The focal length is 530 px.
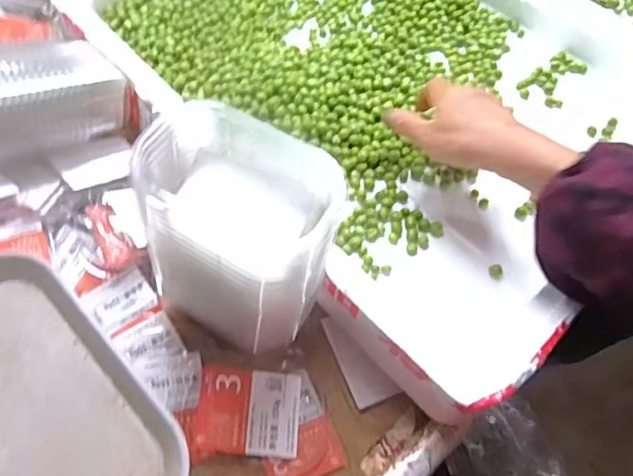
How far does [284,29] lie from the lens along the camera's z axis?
61.1 cm

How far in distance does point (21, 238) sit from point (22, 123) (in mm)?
105

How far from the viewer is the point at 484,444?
1.182m

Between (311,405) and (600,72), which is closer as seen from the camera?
(311,405)

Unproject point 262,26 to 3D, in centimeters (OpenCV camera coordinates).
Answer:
(-6.4, -24.4, 60.2)

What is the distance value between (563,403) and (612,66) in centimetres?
85.3

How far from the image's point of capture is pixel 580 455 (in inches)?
47.46

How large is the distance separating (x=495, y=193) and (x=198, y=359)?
30.9cm

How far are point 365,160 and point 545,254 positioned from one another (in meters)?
0.182

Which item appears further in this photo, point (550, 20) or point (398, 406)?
point (550, 20)

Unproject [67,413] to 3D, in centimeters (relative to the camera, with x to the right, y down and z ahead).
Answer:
(-15.9, 11.1, 32.9)

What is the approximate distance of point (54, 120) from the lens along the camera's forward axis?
0.462 m

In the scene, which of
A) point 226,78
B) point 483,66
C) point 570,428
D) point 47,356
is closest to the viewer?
point 47,356

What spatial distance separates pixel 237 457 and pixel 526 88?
0.476m

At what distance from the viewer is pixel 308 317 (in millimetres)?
475

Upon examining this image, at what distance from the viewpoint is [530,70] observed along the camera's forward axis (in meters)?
0.615

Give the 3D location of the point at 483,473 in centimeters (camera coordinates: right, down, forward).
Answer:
(34.2, 48.9, 117.2)

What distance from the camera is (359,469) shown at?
1.407 feet

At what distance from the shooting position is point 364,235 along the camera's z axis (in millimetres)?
482

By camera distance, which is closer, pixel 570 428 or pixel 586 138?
pixel 586 138

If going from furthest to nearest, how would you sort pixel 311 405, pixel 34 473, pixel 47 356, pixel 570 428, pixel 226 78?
1. pixel 570 428
2. pixel 226 78
3. pixel 311 405
4. pixel 47 356
5. pixel 34 473

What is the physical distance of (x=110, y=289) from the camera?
444mm

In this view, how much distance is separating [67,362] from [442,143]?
1.057 ft
